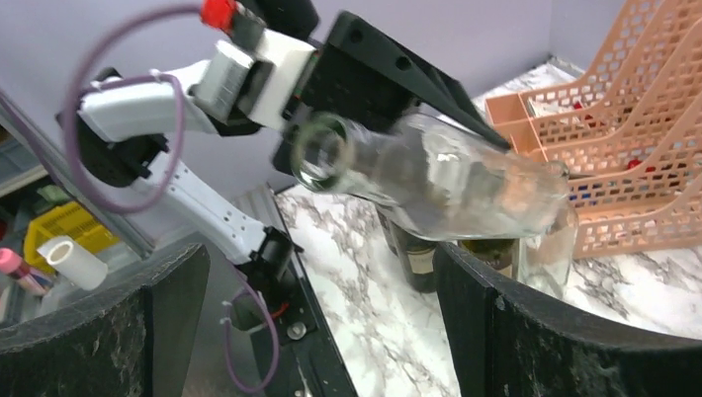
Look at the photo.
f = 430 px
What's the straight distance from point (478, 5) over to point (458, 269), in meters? Roughly 0.911 meters
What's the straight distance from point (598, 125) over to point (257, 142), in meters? Roughly 0.656 meters
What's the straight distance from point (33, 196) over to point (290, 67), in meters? Roughly 2.841 meters
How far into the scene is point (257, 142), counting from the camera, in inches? Roughly 35.5 inches
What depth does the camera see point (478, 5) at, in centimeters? Roughly 89.3 centimeters
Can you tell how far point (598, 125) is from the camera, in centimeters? Roughly 78.1 centimeters
